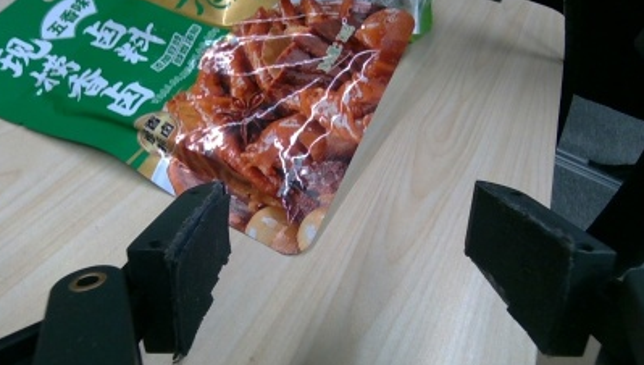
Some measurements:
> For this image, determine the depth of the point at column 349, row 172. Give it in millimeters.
Around 192 mm
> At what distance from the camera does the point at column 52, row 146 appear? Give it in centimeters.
Around 17.3 cm
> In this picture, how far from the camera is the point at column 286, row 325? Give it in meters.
Around 0.137 m
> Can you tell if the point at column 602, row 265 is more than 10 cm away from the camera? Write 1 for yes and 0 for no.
0
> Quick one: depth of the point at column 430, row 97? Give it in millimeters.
Around 247 mm
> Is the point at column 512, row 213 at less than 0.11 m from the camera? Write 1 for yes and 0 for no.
1
